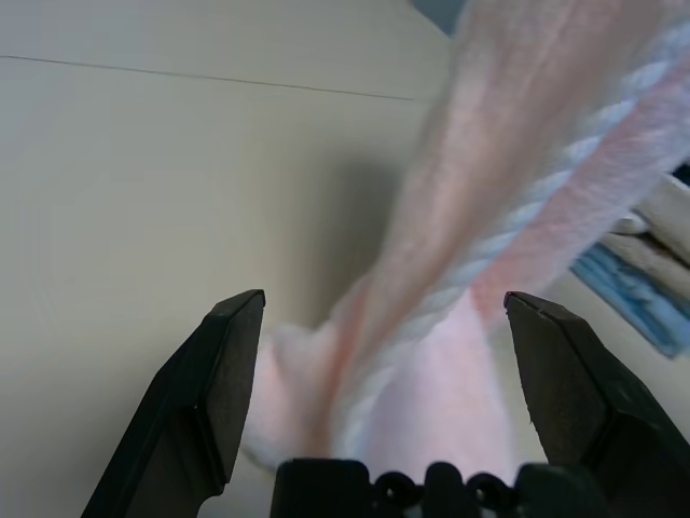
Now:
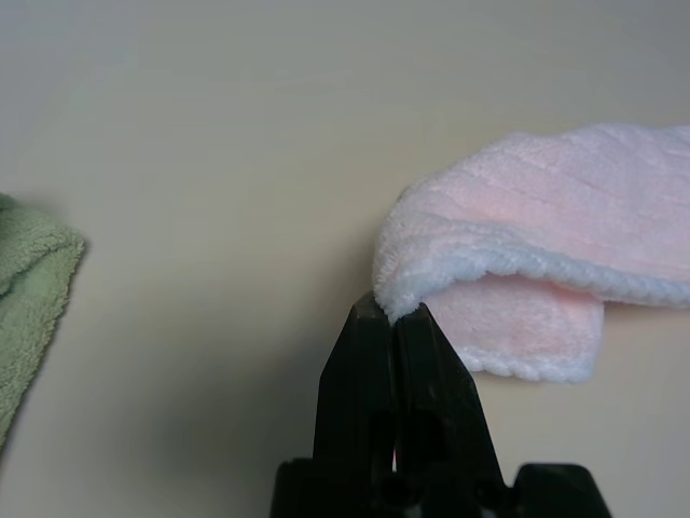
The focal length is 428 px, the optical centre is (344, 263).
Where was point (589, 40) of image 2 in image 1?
[311, 151]
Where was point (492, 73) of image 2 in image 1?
[181, 194]
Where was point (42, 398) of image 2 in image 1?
out of view
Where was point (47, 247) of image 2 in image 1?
out of view
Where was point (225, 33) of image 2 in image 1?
out of view
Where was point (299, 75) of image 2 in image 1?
out of view
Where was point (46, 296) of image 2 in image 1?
out of view
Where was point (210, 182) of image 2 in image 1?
out of view
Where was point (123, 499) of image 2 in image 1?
out of view
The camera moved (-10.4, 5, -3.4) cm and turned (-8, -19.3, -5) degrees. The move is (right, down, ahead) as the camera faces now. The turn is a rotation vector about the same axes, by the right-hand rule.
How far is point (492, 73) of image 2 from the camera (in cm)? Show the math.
Match in image 1: (181, 194)
Lens distortion: small
With the camera's turn undone = (181, 194) rotated by (8, 19.3, 5) degrees = (339, 129)
Shift in x = 339 − 492 = -153 px
Pixels from centre = 339 − 344 = -5 px
Depth = (focal length × move right − pixels from centre × move ahead) ÷ shift = (428 × (-10.4) − (-5) × (-3.4)) ÷ (-153) = (-4451.2 − 17) ÷ (-153) = -4468.2 ÷ (-153) = 29.2 cm
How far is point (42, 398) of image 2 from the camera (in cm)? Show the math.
Match in image 1: out of view, so can't triangulate
Estimated depth ≈ 13.9 cm
